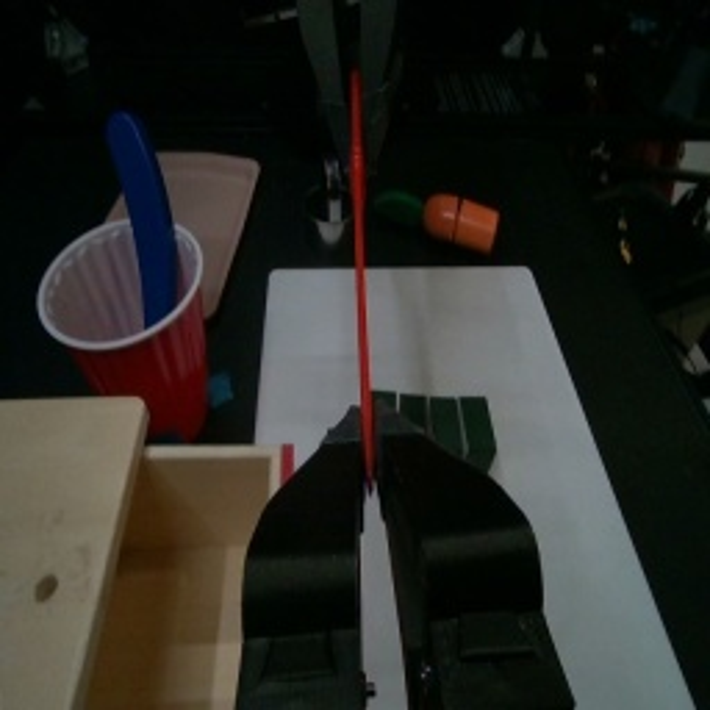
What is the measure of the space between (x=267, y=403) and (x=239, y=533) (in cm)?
9.2

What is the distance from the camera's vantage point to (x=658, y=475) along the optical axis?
31.6 centimetres

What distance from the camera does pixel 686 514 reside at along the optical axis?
299 millimetres

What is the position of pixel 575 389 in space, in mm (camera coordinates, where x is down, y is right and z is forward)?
(21, 183, 357)

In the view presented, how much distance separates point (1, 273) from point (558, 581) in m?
0.549

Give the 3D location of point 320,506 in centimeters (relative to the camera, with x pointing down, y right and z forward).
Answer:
(2.2, -0.7, 8.4)

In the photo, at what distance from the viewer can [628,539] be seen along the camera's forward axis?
28.7cm

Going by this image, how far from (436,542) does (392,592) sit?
20.8 cm

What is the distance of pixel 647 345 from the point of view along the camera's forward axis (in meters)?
0.390

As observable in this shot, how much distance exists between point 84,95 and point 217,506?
24.19 inches

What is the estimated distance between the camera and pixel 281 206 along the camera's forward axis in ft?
1.623

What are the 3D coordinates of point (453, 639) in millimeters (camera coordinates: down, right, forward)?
(35, 16, 70)

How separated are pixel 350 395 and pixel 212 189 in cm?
28.3

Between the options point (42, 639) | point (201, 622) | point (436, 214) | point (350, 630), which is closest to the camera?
point (350, 630)

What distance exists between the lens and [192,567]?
268 millimetres

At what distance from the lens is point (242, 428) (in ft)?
1.075

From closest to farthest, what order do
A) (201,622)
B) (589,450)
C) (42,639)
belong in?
(42,639) → (201,622) → (589,450)

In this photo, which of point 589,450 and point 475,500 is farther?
point 589,450

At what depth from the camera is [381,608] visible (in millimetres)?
258

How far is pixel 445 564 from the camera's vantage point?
0.072 meters

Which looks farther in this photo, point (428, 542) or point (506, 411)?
point (506, 411)

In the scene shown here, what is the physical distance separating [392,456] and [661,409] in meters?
0.348
